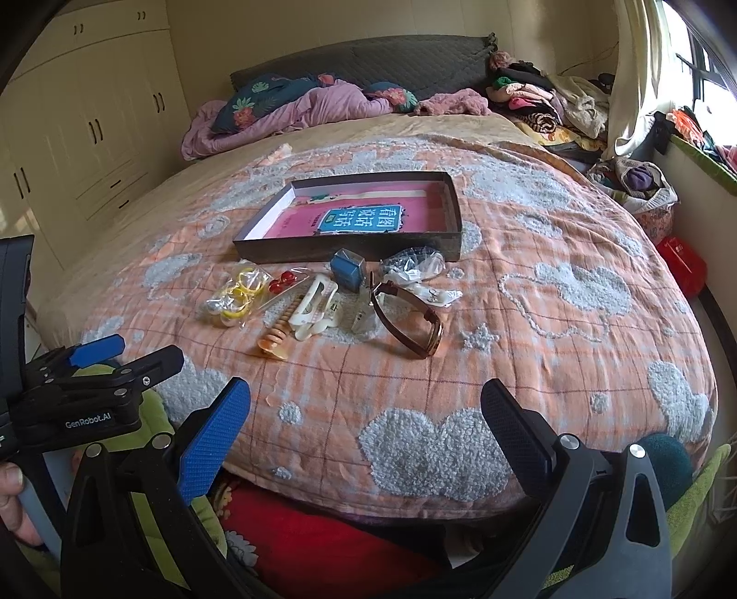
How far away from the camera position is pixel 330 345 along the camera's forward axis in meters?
0.27

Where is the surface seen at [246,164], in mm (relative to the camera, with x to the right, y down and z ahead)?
(-478, -552, 960)

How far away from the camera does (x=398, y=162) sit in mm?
641

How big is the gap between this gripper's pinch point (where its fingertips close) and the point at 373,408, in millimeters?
108

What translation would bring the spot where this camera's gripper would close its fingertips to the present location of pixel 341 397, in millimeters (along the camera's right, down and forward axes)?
(-23, 46, 107)

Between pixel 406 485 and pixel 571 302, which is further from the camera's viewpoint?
pixel 571 302

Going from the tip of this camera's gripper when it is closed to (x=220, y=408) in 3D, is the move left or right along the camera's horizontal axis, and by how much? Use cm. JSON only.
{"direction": "left", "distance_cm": 5.3}

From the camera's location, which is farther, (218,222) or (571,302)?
(218,222)

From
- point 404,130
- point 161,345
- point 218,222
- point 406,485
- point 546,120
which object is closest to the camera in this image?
point 406,485

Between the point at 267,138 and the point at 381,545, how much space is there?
1824 mm

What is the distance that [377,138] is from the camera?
2.963 feet

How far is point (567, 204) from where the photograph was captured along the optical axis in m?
0.41

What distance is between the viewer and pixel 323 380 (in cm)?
24.8

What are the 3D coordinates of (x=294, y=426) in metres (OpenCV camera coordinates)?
(-0.064, 0.110, 0.230)

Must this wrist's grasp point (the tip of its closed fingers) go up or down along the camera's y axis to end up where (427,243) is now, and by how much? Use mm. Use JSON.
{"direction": "up", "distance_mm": 104}

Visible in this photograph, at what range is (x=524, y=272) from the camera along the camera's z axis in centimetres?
29.8

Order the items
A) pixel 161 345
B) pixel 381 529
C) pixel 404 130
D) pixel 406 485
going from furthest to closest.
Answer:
pixel 404 130, pixel 161 345, pixel 381 529, pixel 406 485

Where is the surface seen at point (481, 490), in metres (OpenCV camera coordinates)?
(0.098, 0.159, 0.186)

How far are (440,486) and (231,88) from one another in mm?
3038

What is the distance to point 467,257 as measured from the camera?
1.071 feet

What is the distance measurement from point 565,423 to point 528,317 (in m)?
0.11

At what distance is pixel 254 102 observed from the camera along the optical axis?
1243 mm

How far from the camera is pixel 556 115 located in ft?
3.59

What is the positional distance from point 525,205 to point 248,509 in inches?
24.88

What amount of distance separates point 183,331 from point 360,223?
0.29 metres

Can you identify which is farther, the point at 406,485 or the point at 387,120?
the point at 387,120

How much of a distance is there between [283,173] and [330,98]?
1.02 meters
